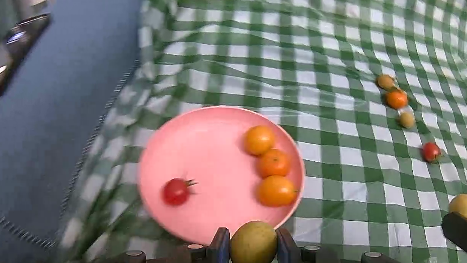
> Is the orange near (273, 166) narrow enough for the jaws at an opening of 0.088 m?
yes
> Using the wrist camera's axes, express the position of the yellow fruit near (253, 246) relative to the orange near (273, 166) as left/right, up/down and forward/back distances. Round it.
left 0.02 m, down 0.04 m, back 0.21 m
